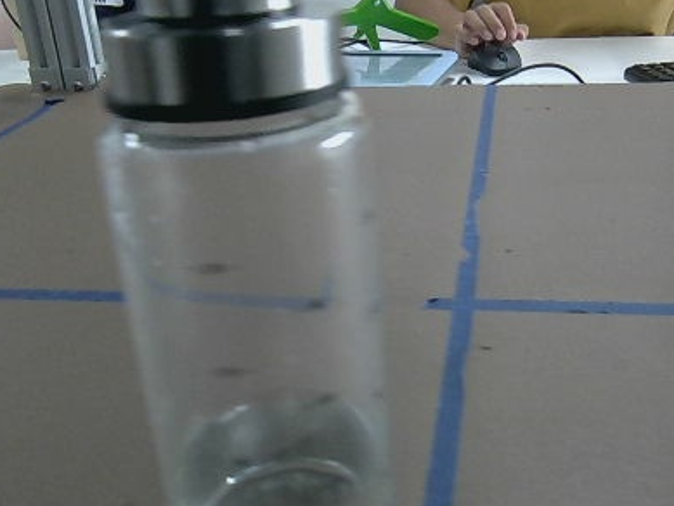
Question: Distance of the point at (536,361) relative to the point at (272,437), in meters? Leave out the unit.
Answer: 0.174

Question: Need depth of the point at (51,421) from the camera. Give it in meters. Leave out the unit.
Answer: 0.327

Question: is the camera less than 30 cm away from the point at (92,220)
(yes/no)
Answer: no

